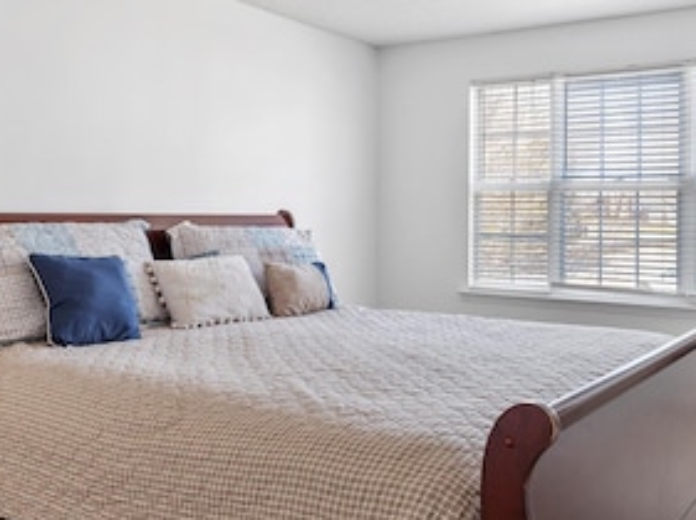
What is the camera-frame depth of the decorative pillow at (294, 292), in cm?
355.3
